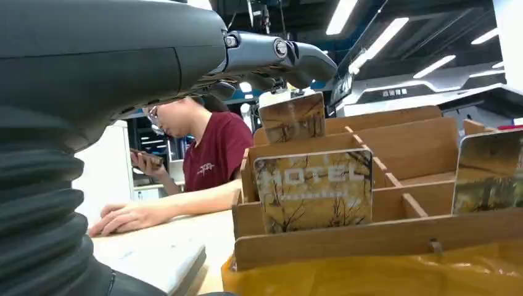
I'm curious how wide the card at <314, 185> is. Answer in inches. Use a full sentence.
The true width of the card at <314, 185> is 2.0 inches.

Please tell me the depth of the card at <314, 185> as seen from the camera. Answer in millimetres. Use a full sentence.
The card at <314, 185> appears at a camera distance of 119 millimetres.

